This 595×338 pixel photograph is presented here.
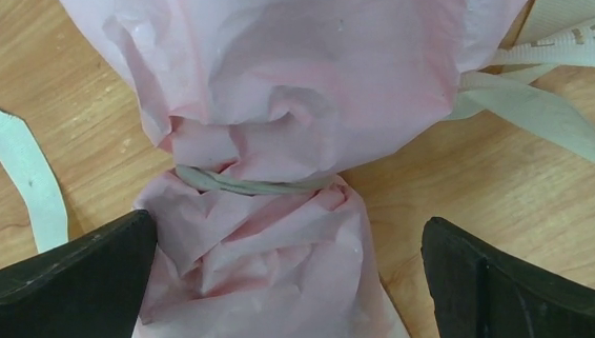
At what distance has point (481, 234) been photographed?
0.555 feet

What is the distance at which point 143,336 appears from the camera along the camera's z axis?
0.455ft

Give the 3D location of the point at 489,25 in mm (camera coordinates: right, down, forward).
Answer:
(56, -42, 130)

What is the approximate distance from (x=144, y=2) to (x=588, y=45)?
0.13 meters

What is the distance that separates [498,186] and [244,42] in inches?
4.19

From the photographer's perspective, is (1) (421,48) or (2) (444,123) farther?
(2) (444,123)

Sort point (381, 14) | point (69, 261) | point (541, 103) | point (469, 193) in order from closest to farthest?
point (69, 261), point (381, 14), point (541, 103), point (469, 193)

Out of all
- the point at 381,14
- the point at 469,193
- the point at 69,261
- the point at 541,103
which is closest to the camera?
the point at 69,261

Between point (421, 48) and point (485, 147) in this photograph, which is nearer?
point (421, 48)

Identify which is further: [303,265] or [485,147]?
[485,147]

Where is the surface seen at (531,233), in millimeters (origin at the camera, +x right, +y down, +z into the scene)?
(86, 24, 164)

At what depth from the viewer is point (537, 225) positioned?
16.3cm

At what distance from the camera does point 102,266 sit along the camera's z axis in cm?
11.2

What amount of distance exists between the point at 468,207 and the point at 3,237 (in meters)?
0.23

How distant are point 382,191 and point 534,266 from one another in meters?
0.09

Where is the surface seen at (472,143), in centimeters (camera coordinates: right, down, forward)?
(6.4, -0.9, 16.2)

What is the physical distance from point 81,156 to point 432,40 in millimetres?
165

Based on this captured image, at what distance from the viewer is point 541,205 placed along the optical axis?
161 millimetres

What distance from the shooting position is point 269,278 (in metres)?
0.13

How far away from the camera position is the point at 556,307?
0.230ft

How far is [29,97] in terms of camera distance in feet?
0.69

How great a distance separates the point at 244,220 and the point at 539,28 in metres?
0.12

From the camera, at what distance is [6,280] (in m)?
0.09
